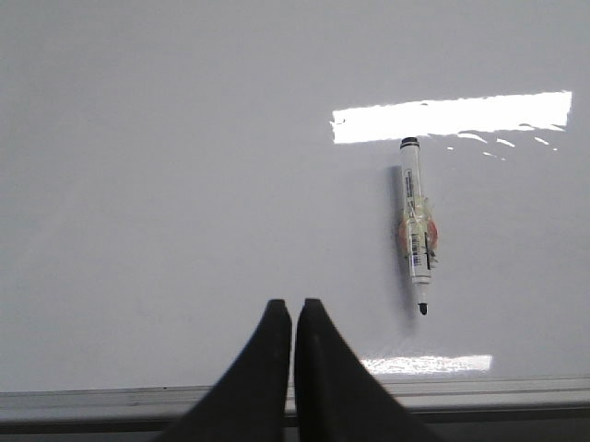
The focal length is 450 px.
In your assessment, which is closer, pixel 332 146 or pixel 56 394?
pixel 56 394

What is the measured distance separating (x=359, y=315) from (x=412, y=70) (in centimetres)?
22.7

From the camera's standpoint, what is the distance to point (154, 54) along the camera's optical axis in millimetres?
421

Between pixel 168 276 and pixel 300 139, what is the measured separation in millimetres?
156

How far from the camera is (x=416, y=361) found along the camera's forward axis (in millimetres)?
323

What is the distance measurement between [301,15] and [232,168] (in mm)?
172

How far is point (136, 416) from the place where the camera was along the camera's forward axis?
0.305 meters

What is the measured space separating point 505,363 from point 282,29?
0.337m

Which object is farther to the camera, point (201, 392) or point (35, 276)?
point (35, 276)

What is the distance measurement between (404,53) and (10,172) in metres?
0.355

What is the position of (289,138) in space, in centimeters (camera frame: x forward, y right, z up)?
(39.1, -0.6, 5.5)

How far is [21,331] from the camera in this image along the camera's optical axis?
32.9cm

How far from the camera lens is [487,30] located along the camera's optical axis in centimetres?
42.9

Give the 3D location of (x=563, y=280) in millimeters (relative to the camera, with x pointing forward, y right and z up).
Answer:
(346, 202, -59)

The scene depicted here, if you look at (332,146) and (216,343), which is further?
(332,146)

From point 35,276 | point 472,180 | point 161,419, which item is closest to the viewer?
point 161,419

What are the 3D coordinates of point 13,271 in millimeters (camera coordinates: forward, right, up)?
(345, -212, -52)

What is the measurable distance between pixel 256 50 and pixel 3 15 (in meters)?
0.245

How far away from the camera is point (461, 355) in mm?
325

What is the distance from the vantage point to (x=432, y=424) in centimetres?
31.4

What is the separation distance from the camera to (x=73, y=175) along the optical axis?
376mm

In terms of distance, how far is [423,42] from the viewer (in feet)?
1.398

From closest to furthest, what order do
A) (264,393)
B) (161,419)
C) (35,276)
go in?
(264,393)
(161,419)
(35,276)
